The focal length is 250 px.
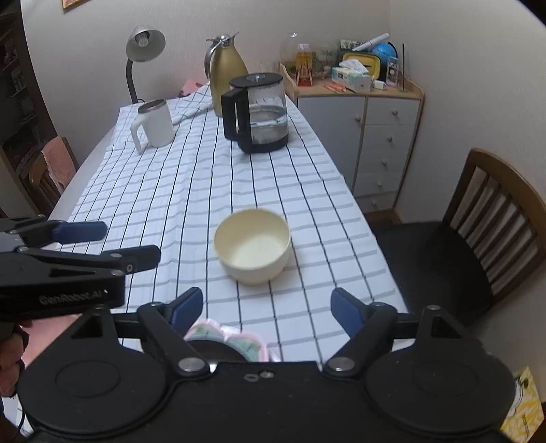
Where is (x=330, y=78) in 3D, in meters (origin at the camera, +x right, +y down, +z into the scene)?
(0.278, -0.682, 0.961)

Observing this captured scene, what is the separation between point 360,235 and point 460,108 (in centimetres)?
79.2

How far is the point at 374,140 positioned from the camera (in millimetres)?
1027

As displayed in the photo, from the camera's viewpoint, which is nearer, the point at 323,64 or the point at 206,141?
the point at 206,141

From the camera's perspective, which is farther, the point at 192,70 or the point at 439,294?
the point at 192,70

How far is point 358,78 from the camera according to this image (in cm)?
81.3

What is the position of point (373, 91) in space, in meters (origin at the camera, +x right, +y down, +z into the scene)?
(0.437, -0.581, 0.872)

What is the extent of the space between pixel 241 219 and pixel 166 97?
1.030 metres

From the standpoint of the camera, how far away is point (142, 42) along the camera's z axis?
61.9cm

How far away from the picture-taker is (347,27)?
0.875 metres

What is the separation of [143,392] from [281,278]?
0.339m

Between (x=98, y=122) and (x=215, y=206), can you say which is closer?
(x=215, y=206)

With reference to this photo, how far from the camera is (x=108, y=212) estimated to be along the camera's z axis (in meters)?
0.516

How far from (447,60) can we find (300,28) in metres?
0.664

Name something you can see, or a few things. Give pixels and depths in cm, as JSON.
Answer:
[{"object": "checked counter", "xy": [191, 191], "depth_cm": 53.2}, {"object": "pastel-rimmed plate", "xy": [232, 336], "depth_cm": 24.9}]

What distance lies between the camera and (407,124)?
0.969 metres

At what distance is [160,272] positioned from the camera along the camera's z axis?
39.5 cm

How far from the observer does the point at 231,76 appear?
697 millimetres
